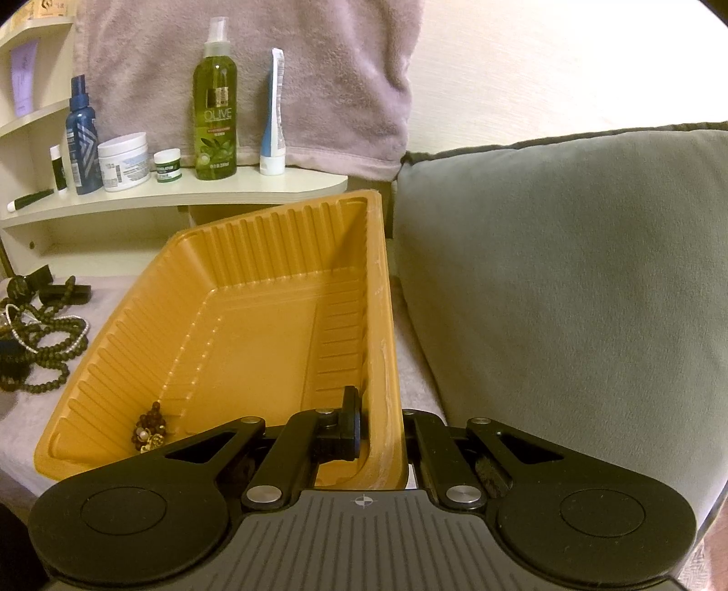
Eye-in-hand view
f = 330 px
How much distance separates the camera from the spot at pixel <151, 179>?
roughly 327 millimetres
How much distance separates the camera from the spot at pixel <581, 394>?
roughly 154 millimetres
How much distance separates the camera from the spot at pixel <513, 336>?
roughly 194 millimetres
How much distance separates the camera from the spot at pixel <617, 370>?
roughly 139 millimetres
How much distance separates the camera from the spot at pixel <399, 154>?
roughly 367 millimetres
How much distance separates the camera from the spot at pixel <346, 524>?
roughly 46 millimetres
What's the distance from my viewpoint to the spot at pixel <604, 151>?
roughly 156 millimetres
